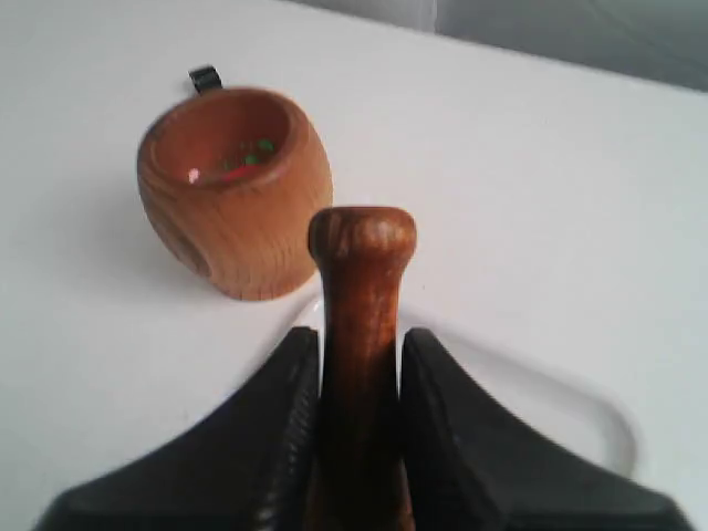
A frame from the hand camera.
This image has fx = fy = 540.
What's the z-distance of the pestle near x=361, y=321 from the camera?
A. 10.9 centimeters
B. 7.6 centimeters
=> A. 10.9 centimeters
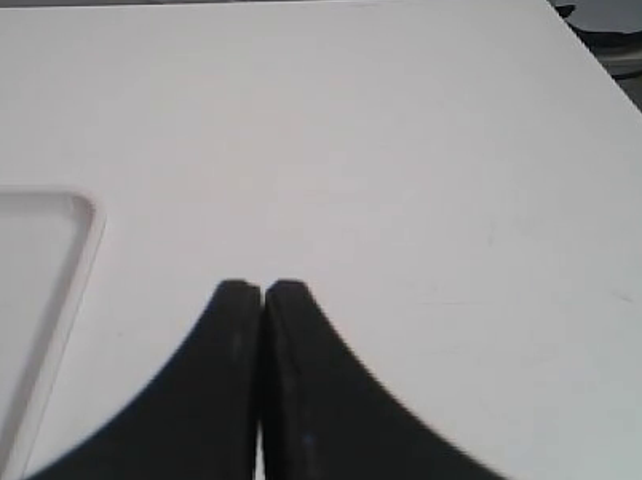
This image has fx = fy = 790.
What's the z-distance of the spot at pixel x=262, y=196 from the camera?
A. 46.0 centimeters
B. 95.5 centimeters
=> A. 46.0 centimeters
